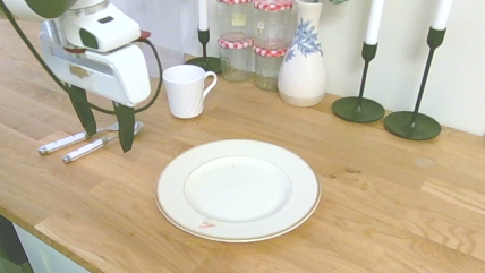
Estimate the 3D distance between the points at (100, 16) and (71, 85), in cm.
15.1
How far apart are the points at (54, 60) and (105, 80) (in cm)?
11.7
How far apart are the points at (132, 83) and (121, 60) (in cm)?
3.2
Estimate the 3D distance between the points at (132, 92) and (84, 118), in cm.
16.4
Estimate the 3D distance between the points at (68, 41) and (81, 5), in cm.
5.0
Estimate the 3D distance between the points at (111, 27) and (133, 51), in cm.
3.9
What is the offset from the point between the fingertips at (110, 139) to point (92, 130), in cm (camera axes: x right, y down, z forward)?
-3.4, -1.7, 1.5
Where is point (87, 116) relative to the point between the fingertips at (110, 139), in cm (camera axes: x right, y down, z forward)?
-3.6, -3.8, -0.3
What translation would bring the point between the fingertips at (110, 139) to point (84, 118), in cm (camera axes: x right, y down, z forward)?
-4.0, -3.4, -0.7
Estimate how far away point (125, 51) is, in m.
0.580
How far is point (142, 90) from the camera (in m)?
0.610
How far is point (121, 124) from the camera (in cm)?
66.0
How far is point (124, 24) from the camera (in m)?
0.578
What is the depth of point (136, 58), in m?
0.590
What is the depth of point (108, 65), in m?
0.594
